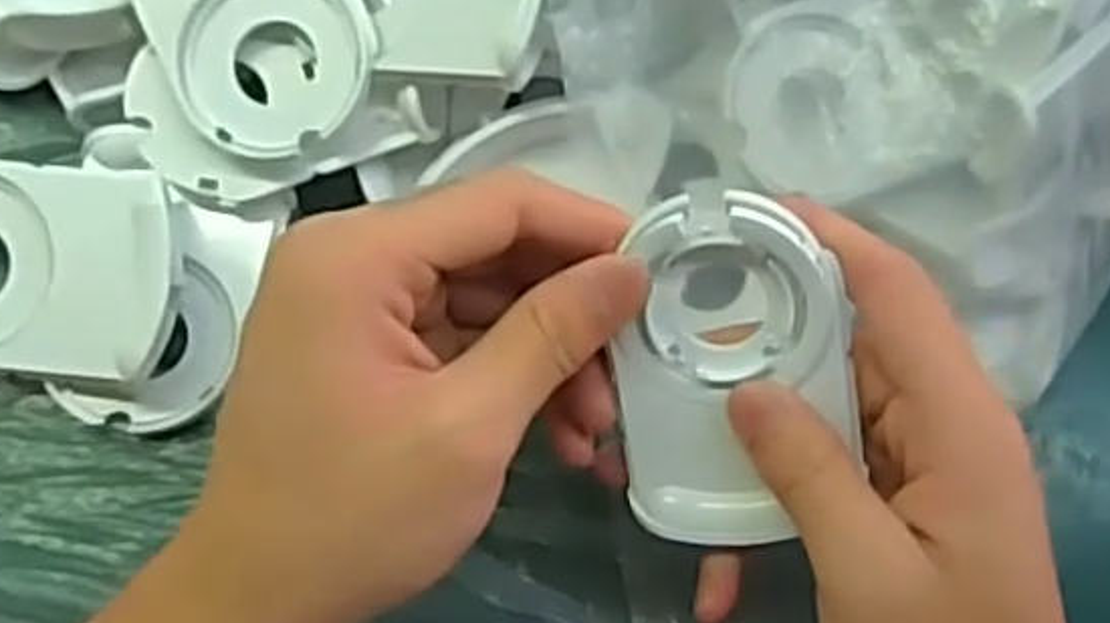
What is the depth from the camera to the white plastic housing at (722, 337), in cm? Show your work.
Edges: (734, 189), (734, 549)
Actual size across the view ≈ 8.4 cm
Size in pixels = 549 - 189 = 360 px
Focal length ≈ 1240 px
Distance = focal length · actual size / size in pixels = 1240 · 8.4 / 360 = 28.9 cm
